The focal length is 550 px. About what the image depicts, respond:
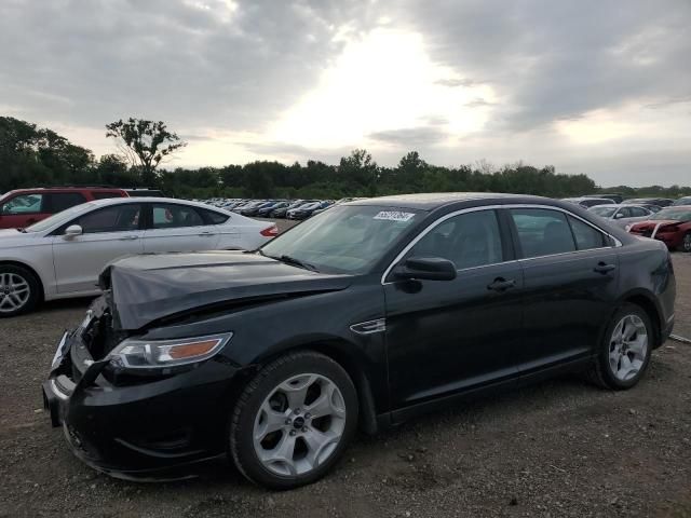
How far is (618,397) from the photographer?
4.25 m

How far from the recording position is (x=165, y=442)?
260cm

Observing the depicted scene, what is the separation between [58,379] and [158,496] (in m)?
0.90

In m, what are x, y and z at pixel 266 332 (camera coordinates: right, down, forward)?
(-0.40, 0.37, 2.75)

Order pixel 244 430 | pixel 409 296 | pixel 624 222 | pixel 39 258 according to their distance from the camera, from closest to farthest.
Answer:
pixel 244 430 → pixel 409 296 → pixel 39 258 → pixel 624 222

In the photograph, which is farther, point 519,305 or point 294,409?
point 519,305

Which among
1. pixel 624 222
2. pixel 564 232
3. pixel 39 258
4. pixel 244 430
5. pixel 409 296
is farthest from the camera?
pixel 624 222

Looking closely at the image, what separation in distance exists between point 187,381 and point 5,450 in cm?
158

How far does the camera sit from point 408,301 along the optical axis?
3217 millimetres

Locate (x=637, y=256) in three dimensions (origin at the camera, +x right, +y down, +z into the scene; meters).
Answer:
(2.39, -0.02, 4.46)

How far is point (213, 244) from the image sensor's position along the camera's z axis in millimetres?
7738

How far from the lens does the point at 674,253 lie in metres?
17.1

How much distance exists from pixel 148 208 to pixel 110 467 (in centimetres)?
538

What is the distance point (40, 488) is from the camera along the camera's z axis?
113 inches

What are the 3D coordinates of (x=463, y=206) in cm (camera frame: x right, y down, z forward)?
(81, -36, 376)

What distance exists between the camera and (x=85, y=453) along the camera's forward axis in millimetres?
2705

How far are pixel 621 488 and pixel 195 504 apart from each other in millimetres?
2256

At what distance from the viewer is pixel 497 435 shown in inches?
141

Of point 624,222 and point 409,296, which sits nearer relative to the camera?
point 409,296

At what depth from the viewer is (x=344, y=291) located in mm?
3068

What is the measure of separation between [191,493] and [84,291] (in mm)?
4921

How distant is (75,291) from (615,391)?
6.19 metres

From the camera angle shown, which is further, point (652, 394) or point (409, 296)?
point (652, 394)
